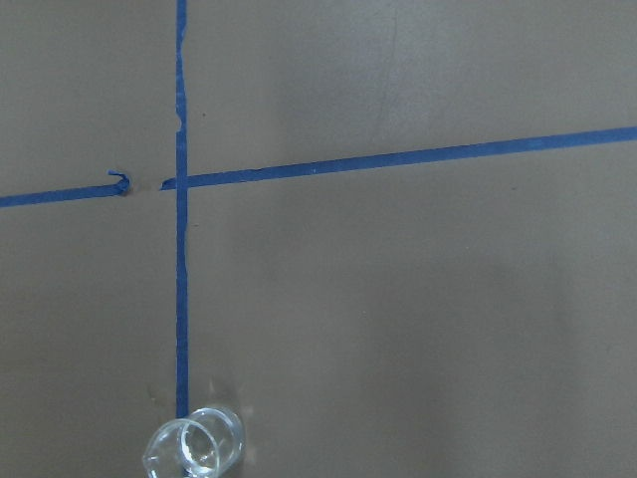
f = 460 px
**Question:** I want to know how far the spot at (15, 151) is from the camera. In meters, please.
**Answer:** ~0.420 m

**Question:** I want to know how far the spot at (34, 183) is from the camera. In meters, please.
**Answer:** ~0.412 m

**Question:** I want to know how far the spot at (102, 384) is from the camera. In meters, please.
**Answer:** ~0.374 m

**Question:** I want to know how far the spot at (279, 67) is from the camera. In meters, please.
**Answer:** ~0.389 m

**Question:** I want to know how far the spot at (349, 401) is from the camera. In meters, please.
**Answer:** ~0.340 m

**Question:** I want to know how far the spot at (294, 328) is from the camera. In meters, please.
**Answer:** ~0.355 m

